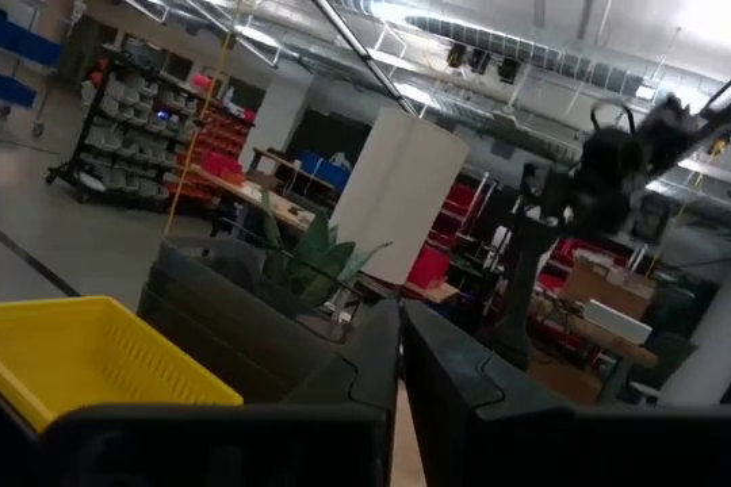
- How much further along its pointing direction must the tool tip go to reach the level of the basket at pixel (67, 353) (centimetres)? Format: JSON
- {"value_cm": 18.5}
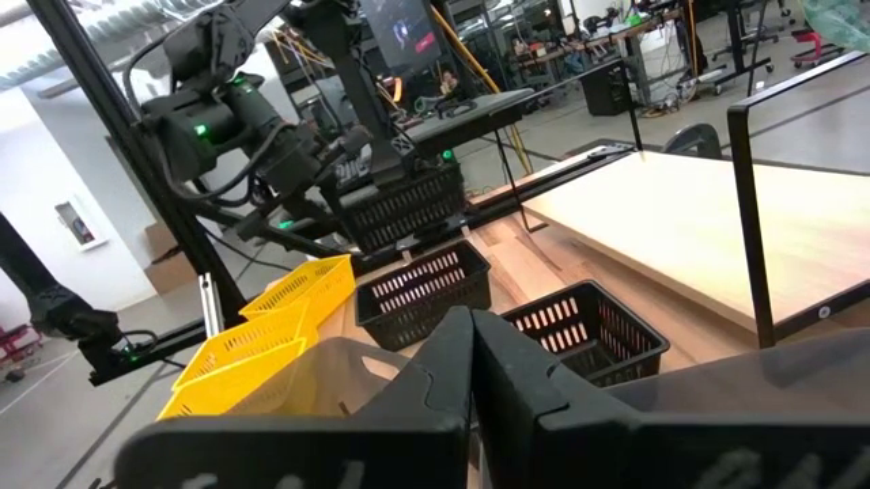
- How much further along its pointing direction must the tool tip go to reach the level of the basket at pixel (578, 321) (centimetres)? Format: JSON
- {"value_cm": 23.0}
